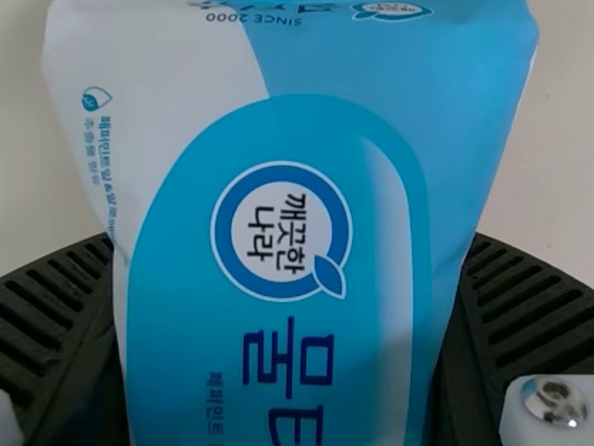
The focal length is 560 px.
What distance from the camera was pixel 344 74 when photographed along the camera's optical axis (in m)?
0.08

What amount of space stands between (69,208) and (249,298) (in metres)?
0.10

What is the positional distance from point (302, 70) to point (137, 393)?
5.6cm

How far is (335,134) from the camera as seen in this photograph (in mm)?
81

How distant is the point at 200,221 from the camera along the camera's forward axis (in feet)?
0.27

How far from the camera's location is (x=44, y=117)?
0.17 metres

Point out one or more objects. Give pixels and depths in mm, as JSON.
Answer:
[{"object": "wet wipes pack", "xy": [279, 356], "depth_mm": 86}]

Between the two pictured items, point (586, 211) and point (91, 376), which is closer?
point (91, 376)

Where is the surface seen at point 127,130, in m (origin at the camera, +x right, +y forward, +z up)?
(-0.025, 0.084, 0.014)

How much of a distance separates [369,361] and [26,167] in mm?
126

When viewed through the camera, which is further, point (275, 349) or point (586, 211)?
point (586, 211)

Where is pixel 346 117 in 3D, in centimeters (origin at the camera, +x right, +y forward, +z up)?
(0.7, 8.1, 1.6)

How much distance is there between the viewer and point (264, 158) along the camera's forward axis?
82 mm

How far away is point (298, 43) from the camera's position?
81 millimetres

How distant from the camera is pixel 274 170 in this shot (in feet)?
0.27

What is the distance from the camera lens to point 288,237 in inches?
3.28

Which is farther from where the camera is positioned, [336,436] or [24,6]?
[24,6]
